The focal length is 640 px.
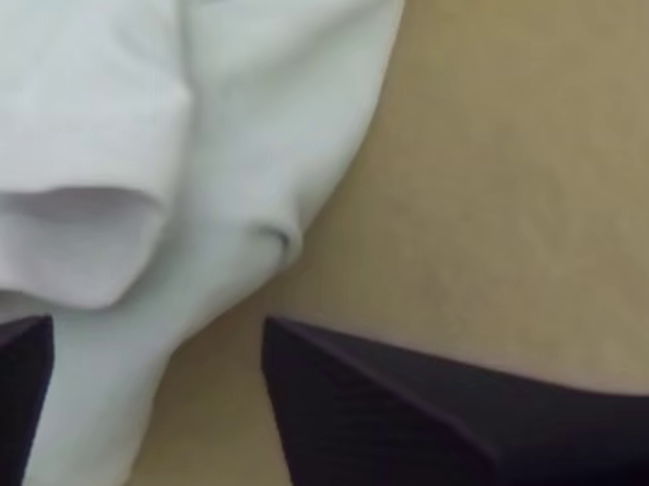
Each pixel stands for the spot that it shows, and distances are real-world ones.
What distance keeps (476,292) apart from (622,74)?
0.172 meters

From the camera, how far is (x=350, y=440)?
7.9 cm

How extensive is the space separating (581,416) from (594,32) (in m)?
0.325

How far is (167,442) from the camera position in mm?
193

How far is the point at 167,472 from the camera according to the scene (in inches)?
7.51

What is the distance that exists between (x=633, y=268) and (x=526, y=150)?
3.35 inches

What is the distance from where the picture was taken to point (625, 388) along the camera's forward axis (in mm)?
276

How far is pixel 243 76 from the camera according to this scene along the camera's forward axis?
219 mm

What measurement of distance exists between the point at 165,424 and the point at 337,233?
9.0 centimetres

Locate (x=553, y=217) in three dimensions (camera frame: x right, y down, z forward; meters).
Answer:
(0.105, -0.009, 0.278)

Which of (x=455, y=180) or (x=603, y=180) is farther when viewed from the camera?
(x=603, y=180)

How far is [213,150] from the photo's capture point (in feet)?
0.694

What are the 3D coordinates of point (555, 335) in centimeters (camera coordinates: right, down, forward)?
(10.2, 4.1, 26.4)

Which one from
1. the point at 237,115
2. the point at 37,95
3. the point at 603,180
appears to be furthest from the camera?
the point at 603,180

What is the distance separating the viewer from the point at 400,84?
0.852ft

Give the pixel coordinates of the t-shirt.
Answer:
(78, 416)

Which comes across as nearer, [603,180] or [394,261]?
[394,261]

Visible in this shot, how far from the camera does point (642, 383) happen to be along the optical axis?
0.923 feet
